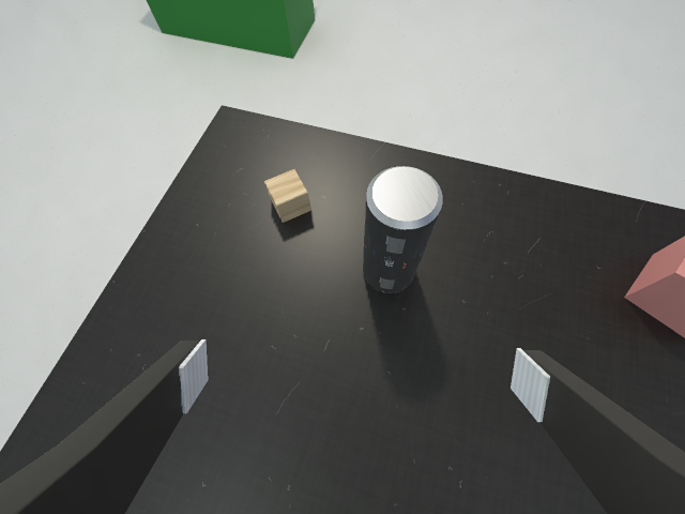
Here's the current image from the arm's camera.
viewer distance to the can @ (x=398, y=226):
0.24m
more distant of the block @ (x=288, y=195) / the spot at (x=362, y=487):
the block @ (x=288, y=195)
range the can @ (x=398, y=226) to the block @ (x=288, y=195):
0.17m
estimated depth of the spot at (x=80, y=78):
1.81m
